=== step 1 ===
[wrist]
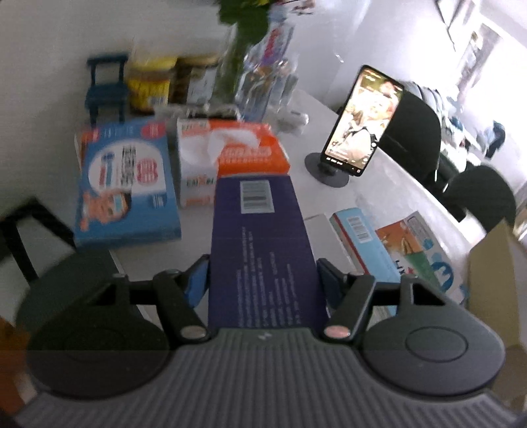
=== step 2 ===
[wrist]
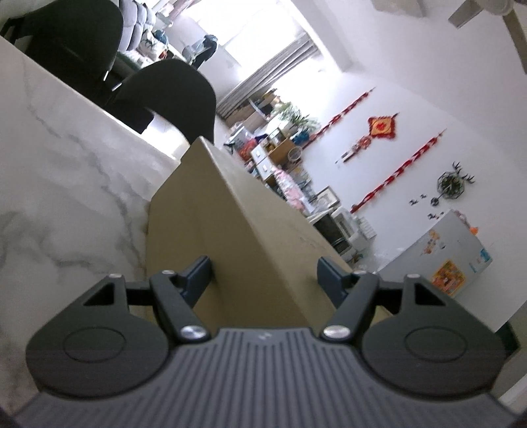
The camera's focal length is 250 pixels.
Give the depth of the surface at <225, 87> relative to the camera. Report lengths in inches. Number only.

169.6

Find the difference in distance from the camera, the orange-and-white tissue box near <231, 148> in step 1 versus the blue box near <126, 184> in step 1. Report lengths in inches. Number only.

1.9

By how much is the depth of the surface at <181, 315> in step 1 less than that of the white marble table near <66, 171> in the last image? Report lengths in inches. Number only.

5.2

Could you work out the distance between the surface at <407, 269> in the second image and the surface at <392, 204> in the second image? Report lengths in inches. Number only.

39.2

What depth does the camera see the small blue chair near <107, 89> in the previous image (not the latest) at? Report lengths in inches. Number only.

12.1

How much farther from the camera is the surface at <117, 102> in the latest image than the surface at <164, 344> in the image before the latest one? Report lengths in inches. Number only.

28.8

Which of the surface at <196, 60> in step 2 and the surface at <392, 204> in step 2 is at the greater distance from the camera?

surface at <196, 60> in step 2

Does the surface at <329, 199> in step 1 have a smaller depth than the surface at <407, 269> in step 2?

yes

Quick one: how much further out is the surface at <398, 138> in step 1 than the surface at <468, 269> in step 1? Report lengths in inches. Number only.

25.5

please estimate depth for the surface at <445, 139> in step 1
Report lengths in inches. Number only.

85.1

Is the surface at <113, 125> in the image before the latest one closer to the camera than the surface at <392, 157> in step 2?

yes

